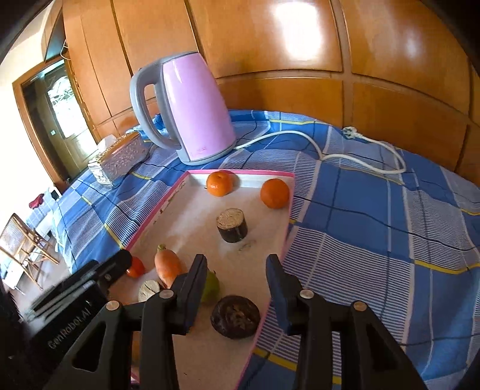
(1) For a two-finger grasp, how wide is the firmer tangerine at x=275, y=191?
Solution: 38 millimetres
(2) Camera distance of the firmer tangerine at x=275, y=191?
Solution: 227 millimetres
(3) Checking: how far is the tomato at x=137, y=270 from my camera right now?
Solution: 198 millimetres
